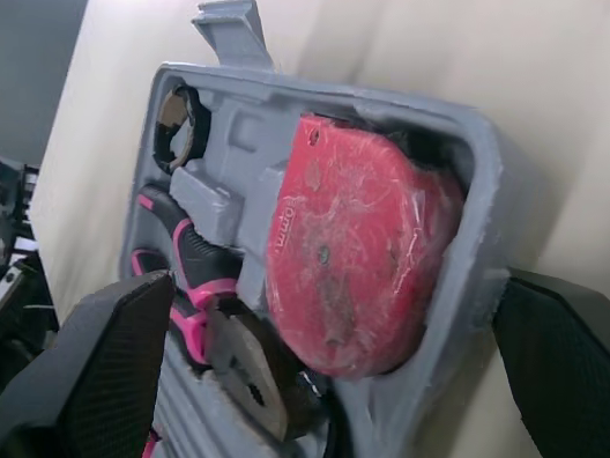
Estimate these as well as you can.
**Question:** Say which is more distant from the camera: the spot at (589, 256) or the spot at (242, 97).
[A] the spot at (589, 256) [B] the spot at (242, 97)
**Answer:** B

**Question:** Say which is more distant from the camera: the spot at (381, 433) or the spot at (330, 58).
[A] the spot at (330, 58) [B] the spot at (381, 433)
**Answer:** A

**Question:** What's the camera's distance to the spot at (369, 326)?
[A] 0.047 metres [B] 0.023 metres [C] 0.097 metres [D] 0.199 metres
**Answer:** C

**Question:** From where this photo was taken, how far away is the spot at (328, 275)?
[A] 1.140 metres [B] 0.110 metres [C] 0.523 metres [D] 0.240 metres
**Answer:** B

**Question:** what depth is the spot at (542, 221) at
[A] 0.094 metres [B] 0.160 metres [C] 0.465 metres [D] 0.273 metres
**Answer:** A

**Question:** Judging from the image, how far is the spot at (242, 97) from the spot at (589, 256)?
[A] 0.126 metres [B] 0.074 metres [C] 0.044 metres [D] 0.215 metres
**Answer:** A

